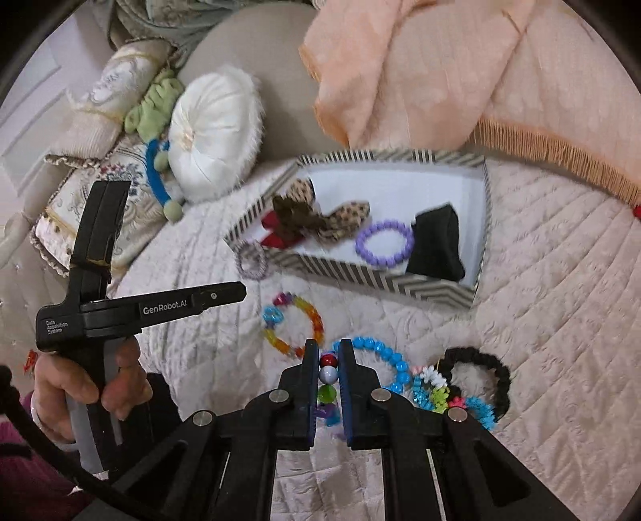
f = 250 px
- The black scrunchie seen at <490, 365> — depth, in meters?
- roughly 0.147 meters
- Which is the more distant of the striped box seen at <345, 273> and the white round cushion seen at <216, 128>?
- the white round cushion
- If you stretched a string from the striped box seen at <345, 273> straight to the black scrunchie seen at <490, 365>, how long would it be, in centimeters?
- roughly 15.8 centimeters
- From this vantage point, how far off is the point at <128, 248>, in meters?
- roughly 0.566 meters
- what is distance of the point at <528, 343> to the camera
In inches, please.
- roughly 5.9 inches
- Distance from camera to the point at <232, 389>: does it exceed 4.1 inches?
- yes
